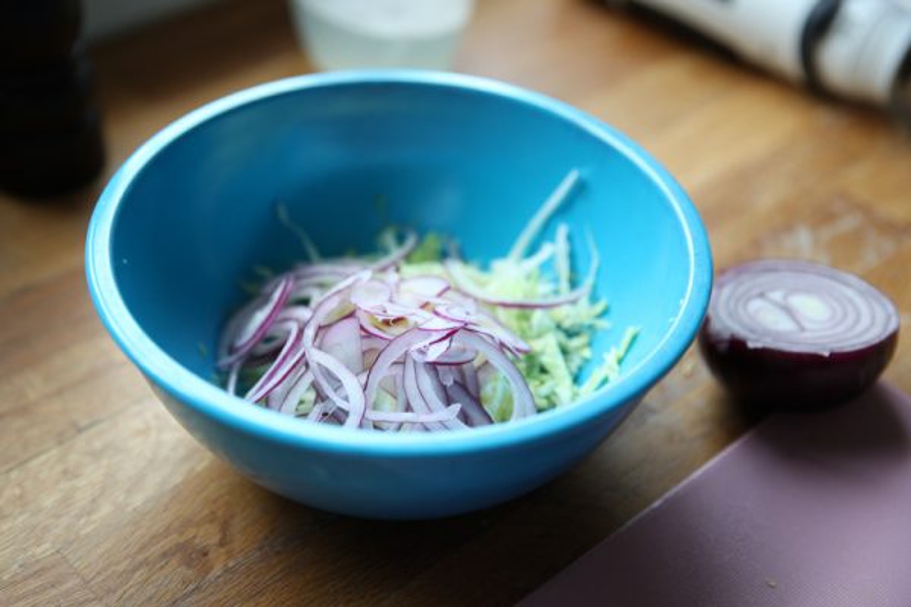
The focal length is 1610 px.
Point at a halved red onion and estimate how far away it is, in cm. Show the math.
Location: (796, 333)
Edges: (702, 328), (896, 339)
Apparent size = √((896 - 702)² + (339 - 328)²) = 194 px
Real size ≈ 7.3 cm
Depth = focal length · real size / apparent size = 1610 · 7.3 / 194 = 60.6 cm
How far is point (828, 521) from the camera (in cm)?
57.5
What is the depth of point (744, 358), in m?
0.602
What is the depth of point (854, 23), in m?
0.768
